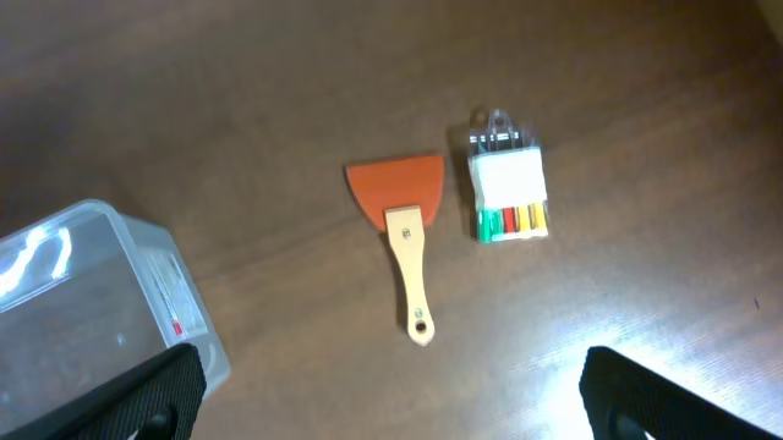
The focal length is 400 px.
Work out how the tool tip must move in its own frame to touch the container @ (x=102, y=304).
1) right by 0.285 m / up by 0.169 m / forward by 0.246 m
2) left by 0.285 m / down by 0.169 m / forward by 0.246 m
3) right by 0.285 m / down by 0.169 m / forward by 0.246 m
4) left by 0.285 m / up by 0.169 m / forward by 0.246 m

2

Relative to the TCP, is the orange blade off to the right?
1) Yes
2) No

1

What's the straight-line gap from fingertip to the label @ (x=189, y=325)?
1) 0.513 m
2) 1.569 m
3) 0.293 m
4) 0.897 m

3

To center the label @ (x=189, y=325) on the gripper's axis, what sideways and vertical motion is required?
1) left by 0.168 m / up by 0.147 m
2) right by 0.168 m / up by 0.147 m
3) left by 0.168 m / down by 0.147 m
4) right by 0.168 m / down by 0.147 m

3

